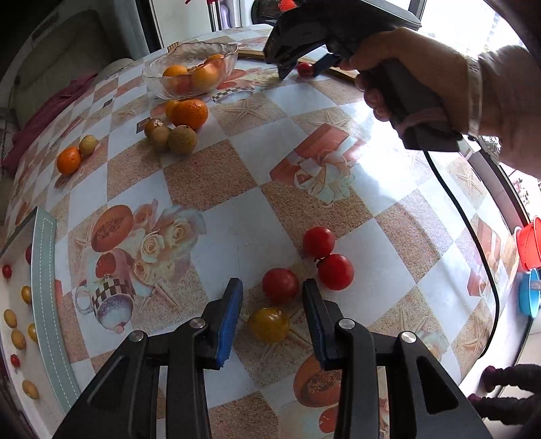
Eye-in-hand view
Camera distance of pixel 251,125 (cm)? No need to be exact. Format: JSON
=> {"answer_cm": 18}
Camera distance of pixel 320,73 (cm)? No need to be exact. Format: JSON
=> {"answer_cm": 23}
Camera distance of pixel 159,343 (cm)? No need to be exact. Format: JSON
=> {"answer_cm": 6}
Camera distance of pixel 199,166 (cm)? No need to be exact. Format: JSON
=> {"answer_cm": 16}
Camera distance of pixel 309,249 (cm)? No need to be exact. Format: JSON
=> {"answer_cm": 12}
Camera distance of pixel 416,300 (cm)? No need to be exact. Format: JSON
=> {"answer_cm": 12}
